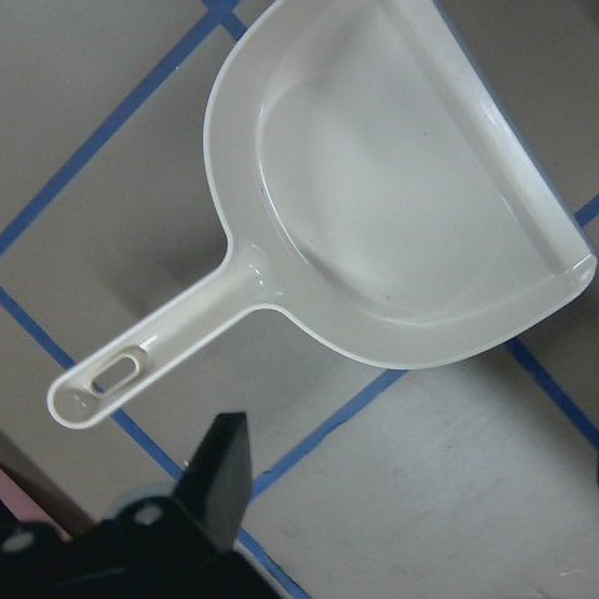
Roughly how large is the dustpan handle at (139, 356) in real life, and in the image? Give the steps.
Actual span ≈ 16.0 cm
Endpoints: (54, 416), (266, 268)
Apparent span = √((266 − 54)² + (416 − 268)²) = 259 px
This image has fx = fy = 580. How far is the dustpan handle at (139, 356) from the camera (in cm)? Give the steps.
Distance from the camera = focal length × actual span / apparent span = 580 × 16.0 / 259 = 35.8 cm
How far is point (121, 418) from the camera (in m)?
0.394
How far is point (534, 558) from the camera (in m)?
0.383
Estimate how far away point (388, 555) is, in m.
0.390
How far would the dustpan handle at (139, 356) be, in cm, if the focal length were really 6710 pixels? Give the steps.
Distance from the camera = focal length × actual span / apparent span = 6710 × 16.0 / 259 = 414.5 cm
